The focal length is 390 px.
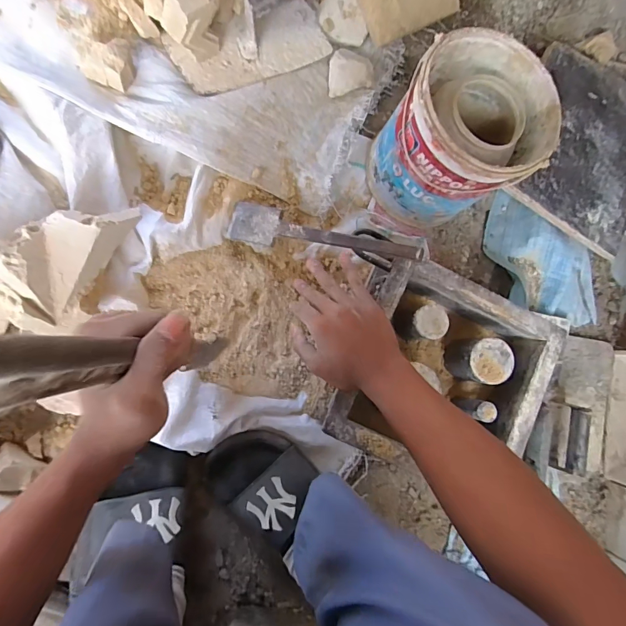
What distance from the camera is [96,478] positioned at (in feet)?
0.869

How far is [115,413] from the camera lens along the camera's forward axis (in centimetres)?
23.2

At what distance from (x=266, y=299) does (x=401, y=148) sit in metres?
0.277

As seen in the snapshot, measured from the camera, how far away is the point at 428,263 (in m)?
0.495

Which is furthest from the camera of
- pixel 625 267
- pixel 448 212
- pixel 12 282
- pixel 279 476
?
pixel 625 267

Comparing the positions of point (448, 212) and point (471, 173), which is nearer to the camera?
point (471, 173)

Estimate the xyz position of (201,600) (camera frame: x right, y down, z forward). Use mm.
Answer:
(-148, 382, 517)

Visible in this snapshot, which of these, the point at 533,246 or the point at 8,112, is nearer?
the point at 8,112

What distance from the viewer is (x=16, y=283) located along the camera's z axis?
0.424 metres

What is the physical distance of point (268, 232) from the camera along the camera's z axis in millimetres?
544

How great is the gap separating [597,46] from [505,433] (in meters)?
0.670

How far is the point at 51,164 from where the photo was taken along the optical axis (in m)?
0.534

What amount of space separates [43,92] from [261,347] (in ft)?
1.458

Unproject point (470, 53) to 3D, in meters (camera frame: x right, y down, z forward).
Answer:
(0.197, -0.324, 0.485)

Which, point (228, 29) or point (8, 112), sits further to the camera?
point (228, 29)

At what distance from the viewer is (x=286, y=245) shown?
584 mm

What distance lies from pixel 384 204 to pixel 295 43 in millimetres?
280

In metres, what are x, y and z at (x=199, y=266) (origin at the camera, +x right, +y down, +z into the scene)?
(-0.165, -0.069, 0.567)

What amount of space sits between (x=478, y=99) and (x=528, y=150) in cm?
10.2

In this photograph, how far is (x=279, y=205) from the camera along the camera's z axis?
0.588 metres

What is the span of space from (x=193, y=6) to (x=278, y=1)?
120 millimetres

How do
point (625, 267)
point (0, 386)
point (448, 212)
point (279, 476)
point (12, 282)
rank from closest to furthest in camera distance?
point (0, 386) < point (12, 282) < point (279, 476) < point (448, 212) < point (625, 267)

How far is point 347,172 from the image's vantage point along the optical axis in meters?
0.594
